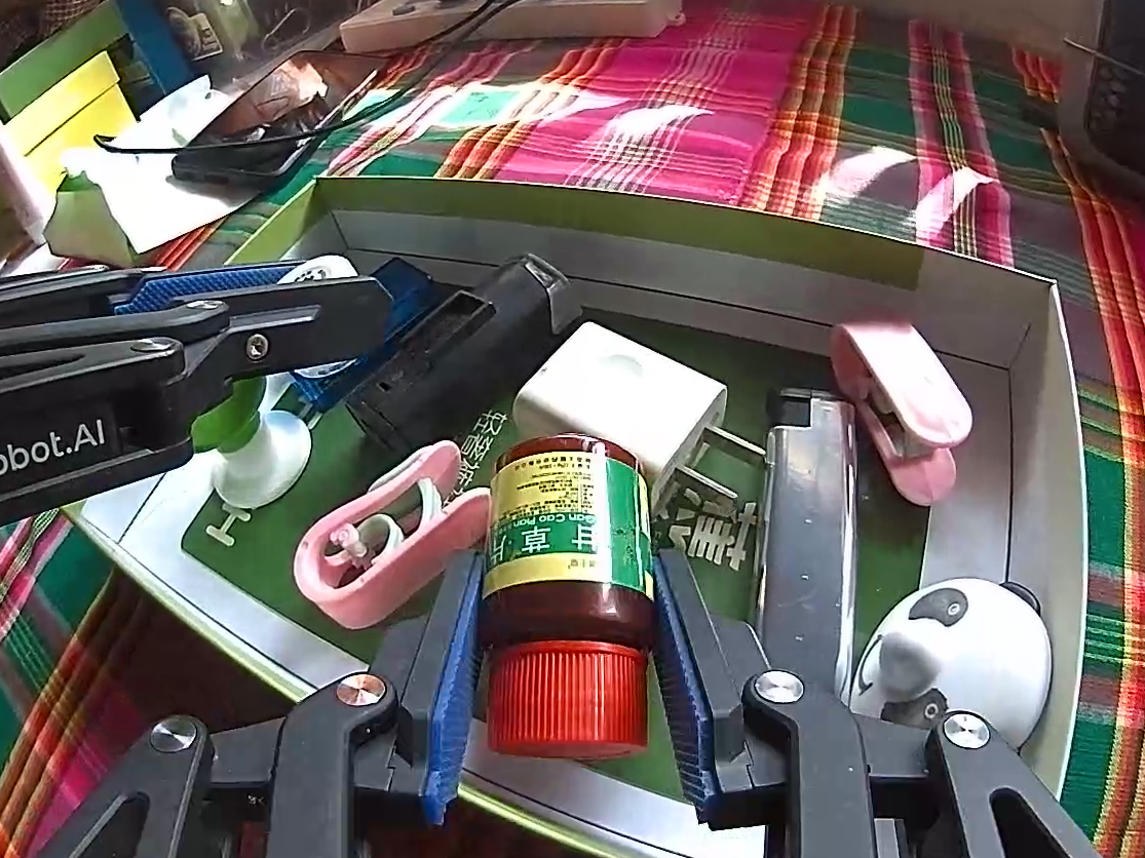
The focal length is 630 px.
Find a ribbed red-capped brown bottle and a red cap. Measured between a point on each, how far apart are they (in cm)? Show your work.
Ribbed red-capped brown bottle: at (567, 618), depth ≈ 9.8 cm
Red cap: at (562, 697), depth ≈ 9.1 cm
Difference across the image ≈ 1.1 cm
Depth difference = 9.8 - 9.1 = 0.7 cm
Straight-line distance = √(difference across the image² + depth difference²) = √(1.1² + 0.7²) = 1.3 cm
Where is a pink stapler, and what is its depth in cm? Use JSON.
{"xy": [910, 404], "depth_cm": 12.3}
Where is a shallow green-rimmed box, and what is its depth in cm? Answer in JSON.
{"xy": [698, 275], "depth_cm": 17.4}
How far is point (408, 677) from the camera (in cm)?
8.3
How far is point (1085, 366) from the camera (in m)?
0.15
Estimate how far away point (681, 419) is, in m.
0.14
